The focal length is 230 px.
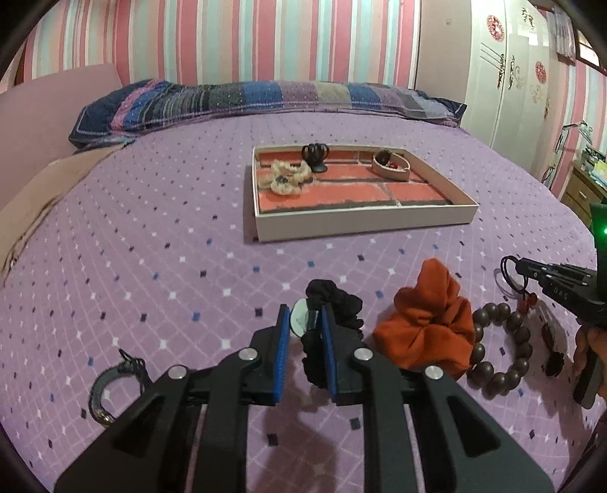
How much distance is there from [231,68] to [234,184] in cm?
144.0

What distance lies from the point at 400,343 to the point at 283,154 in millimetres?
394

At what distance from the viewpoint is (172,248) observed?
242 mm

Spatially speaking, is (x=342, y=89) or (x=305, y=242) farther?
(x=342, y=89)

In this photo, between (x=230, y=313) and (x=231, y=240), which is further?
(x=231, y=240)

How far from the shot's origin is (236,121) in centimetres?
77.8

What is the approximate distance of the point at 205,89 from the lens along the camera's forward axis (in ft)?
2.972

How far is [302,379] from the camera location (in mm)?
144

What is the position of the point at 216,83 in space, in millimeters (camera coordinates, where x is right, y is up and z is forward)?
(-602, 1136, 1237)

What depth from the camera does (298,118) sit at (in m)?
0.800

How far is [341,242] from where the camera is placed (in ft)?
0.860

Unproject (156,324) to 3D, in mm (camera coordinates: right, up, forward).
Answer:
(-127, -66, 166)

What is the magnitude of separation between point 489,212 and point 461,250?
194 mm

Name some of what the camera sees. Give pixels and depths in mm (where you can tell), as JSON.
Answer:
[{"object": "white wardrobe", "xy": [511, 76]}, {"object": "white tray", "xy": [360, 222], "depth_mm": 264}, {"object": "wooden nightstand", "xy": [584, 186]}, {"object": "cream scrunchie", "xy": [288, 178], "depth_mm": 335}, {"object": "beige band", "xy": [391, 173]}, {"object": "orange scrunchie", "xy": [428, 325], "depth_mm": 137}]

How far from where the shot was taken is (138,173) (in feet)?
1.401

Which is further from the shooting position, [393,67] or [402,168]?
[393,67]

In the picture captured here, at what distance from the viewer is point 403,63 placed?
1.300 metres

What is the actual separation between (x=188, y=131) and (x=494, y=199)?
960 mm
